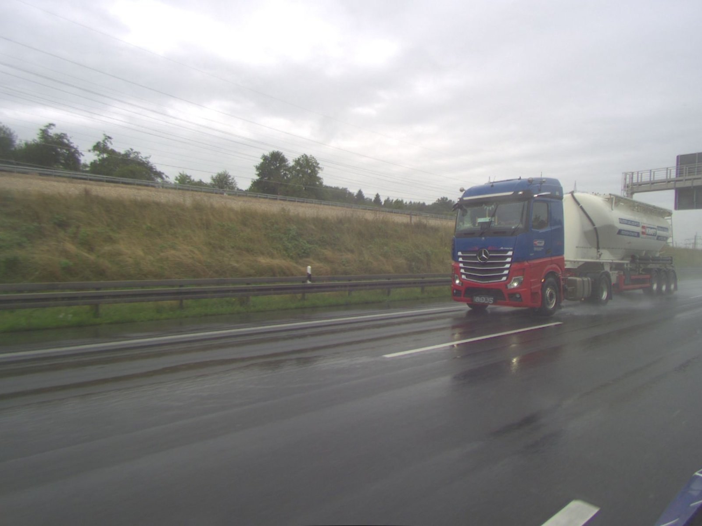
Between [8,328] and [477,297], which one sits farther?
[477,297]

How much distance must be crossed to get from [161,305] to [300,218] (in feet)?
40.8

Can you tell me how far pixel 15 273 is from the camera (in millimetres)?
12284

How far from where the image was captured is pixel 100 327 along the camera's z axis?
10750 mm

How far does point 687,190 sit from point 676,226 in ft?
78.0

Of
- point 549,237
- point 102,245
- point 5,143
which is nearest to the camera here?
point 549,237

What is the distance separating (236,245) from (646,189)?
38309 millimetres

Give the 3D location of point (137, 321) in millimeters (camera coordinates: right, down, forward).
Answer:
(-5179, 1368, 10691)

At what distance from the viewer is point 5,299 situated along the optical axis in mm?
9458

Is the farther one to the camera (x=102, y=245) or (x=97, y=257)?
(x=102, y=245)

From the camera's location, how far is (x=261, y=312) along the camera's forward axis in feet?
42.3

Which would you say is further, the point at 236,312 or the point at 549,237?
the point at 236,312

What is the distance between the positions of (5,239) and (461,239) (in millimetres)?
13362

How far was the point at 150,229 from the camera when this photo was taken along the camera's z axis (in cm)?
1718

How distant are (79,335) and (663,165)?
44879mm

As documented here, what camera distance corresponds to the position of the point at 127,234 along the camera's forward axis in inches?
627

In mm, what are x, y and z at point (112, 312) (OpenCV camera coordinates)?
(-5727, 1141, 10626)

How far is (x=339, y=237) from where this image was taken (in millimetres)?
22922

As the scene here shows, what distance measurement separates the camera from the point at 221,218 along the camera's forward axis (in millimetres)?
20070

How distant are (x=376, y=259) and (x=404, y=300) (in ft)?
16.6

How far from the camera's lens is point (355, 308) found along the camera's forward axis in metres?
13.0

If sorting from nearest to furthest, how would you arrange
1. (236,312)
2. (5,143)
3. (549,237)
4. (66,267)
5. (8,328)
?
(8,328) → (549,237) → (236,312) → (66,267) → (5,143)

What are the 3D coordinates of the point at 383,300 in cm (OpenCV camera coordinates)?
(120, 131, 1586)
